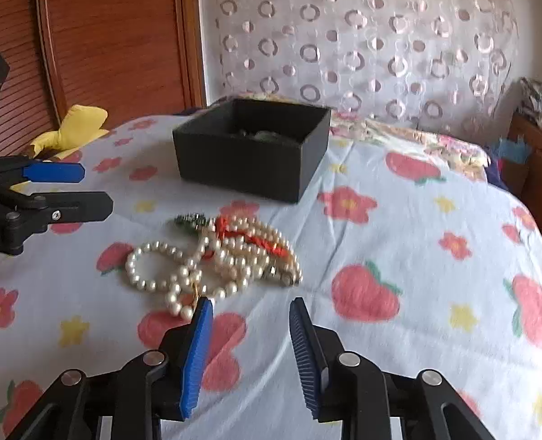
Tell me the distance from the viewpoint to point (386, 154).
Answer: Roughly 13.2 in
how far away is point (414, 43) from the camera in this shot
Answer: Roughly 56.2 in
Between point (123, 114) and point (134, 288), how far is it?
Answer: Roughly 40.2 in
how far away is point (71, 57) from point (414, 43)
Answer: Roughly 75.9 in
